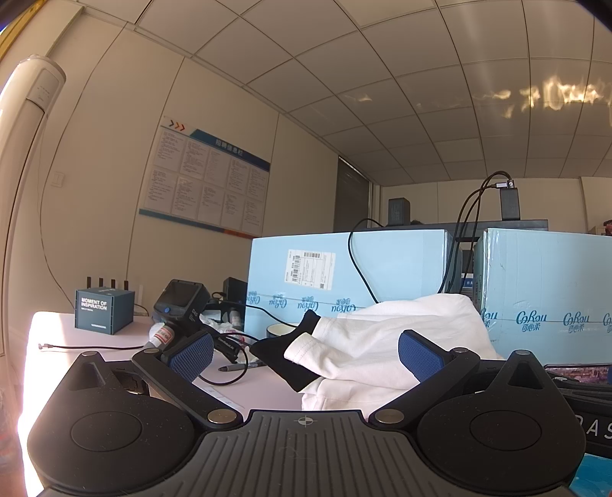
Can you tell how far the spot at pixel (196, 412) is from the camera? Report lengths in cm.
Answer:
6 centimeters
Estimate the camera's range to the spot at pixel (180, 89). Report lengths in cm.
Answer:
184 centimeters
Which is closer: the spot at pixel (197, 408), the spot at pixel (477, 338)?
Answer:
the spot at pixel (197, 408)
